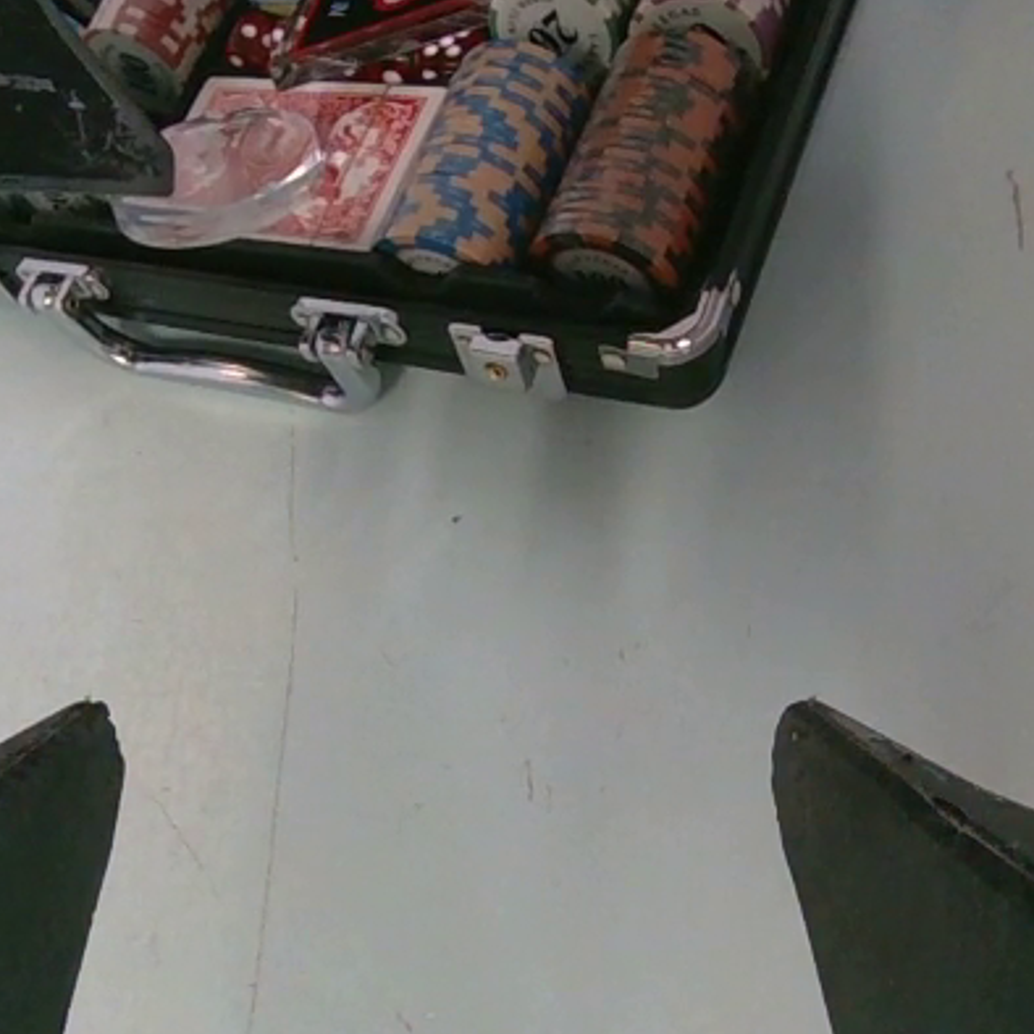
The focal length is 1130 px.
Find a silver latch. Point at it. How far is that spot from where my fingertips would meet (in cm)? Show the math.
Where the fingertips would meet: at (439, 731), depth ≈ 14.9 cm
Silver latch: at (502, 358), depth ≈ 27.7 cm
Ahead = object depth - fingertip depth = 27.7 - 14.9 = 12.8 cm
Right of the fingertips ≈ 1.5 cm
Down from the fingertips ≈ -7.6 cm
Total distance = √(ahead² + right² + down²) = √(12.8² + 1.5² + (-7.6)²) = 15.0 cm
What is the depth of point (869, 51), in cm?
32.6
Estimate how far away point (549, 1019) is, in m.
0.251
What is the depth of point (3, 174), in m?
0.260
